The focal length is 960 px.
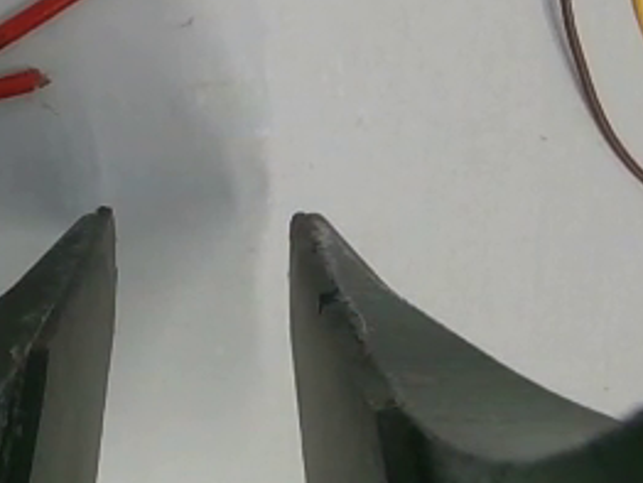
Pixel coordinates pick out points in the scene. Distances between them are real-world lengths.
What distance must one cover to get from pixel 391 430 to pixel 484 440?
0.42 inches

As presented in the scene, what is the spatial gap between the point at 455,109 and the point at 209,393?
0.224ft

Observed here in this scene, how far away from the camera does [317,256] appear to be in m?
0.128

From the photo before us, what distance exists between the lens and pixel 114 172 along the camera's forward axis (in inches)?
6.01

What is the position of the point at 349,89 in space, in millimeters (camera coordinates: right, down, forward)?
(5, -27, 167)

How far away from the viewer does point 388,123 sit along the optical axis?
0.569ft

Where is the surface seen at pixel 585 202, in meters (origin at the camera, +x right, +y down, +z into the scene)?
(0.053, -0.008, 0.200)

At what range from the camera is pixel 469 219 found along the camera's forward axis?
18.9 centimetres

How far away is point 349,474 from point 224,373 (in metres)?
0.078

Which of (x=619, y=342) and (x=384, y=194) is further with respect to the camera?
(x=619, y=342)

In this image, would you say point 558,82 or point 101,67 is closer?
point 101,67

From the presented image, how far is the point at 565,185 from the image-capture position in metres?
0.197

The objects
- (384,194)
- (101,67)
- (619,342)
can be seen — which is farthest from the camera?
(619,342)

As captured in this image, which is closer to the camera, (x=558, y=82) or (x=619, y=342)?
(x=558, y=82)

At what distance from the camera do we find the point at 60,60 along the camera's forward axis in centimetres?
14.2

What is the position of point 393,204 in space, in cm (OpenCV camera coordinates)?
(1.3, -0.7, 18.0)

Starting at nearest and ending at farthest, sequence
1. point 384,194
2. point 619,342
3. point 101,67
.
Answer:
point 101,67, point 384,194, point 619,342

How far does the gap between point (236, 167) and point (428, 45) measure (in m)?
0.041

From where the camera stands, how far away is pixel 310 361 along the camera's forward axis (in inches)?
5.26

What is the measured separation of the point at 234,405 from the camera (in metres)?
0.178

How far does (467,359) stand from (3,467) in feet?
0.145

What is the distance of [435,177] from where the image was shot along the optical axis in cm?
18.2

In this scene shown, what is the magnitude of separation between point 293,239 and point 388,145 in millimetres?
26
